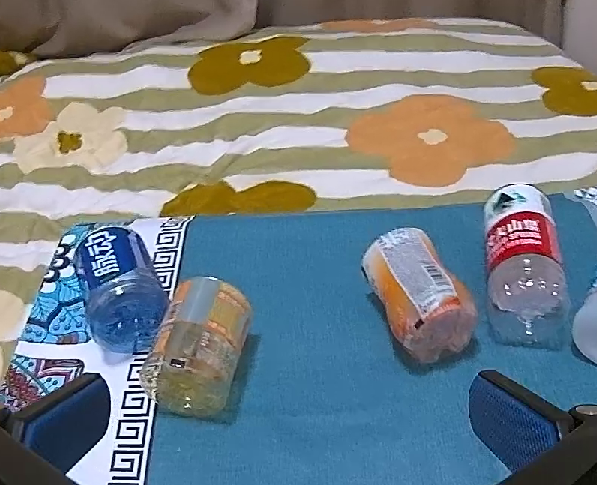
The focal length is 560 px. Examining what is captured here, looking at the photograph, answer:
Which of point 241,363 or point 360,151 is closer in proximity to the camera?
point 241,363

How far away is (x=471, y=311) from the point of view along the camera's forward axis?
35.8 cm

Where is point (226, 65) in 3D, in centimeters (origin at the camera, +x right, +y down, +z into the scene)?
(-15.1, -37.6, 114.5)

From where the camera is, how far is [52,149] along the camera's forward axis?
3.291ft

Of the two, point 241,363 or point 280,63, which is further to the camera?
point 280,63

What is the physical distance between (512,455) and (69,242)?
0.473 metres

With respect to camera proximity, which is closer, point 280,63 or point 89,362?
point 89,362

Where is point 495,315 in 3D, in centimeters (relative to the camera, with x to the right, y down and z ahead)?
(14.1, 5.2, 38.1)

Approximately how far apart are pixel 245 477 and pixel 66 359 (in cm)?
17.5

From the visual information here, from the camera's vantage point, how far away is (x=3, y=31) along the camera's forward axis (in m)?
1.366

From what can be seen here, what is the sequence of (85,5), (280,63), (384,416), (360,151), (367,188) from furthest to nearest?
1. (85,5)
2. (280,63)
3. (360,151)
4. (367,188)
5. (384,416)

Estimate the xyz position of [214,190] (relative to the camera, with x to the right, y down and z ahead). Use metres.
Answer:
(-0.132, -0.082, 0.867)

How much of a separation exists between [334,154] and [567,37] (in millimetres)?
939

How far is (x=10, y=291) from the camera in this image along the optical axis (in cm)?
73.2

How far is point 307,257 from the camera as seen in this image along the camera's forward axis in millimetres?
473

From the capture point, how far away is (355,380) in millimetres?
377

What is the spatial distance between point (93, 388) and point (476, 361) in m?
0.311

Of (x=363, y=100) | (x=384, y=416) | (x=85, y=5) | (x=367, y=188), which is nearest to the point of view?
(x=384, y=416)

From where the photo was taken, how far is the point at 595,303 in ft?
1.132

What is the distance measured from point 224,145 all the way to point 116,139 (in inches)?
9.07

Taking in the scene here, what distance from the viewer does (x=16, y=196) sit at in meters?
0.884

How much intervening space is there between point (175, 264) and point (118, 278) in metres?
0.098

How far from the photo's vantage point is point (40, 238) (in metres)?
0.814
